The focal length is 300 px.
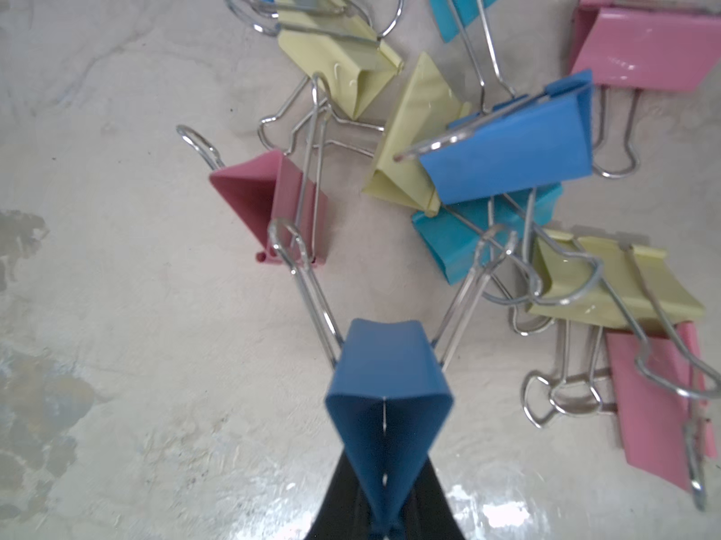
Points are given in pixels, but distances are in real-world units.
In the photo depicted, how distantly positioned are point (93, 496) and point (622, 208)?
0.28 m

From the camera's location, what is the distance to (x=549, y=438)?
12.9 cm

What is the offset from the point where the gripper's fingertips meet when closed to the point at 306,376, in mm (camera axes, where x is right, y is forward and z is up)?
(-33, 53, 2)

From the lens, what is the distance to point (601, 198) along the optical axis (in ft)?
0.42

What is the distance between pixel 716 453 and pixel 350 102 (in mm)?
208

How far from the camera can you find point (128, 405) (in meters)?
0.16

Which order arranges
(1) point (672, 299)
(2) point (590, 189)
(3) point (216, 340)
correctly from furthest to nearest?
(3) point (216, 340) > (2) point (590, 189) > (1) point (672, 299)

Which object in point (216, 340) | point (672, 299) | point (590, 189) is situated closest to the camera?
point (672, 299)

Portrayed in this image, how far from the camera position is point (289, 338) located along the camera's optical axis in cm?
15.1

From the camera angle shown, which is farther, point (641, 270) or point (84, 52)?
point (84, 52)

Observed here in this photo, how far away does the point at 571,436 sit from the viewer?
0.420 feet

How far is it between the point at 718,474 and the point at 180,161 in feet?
0.92

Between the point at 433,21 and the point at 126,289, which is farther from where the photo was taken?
the point at 126,289

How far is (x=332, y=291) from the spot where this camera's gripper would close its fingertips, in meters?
0.07

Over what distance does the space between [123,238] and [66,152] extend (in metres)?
0.06

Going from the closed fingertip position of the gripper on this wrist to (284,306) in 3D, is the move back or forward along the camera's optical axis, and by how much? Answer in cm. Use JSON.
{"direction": "forward", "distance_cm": 5.6}

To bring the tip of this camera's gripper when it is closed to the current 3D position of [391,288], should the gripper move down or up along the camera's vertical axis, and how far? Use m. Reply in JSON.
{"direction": "up", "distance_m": 0.042}

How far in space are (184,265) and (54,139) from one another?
9.9cm

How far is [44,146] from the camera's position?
0.18 metres

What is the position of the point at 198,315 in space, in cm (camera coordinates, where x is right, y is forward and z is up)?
(-8.0, 15.9, -2.1)

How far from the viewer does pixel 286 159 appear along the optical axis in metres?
0.10

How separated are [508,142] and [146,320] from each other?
0.589ft

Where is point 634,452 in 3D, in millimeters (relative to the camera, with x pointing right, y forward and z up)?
(112, 116, -69)

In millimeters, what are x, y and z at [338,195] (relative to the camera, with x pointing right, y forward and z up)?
(-10, 149, 34)

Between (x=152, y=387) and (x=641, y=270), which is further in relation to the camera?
(x=152, y=387)

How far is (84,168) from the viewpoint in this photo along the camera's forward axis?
0.17 meters

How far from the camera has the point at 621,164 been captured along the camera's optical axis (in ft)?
0.42
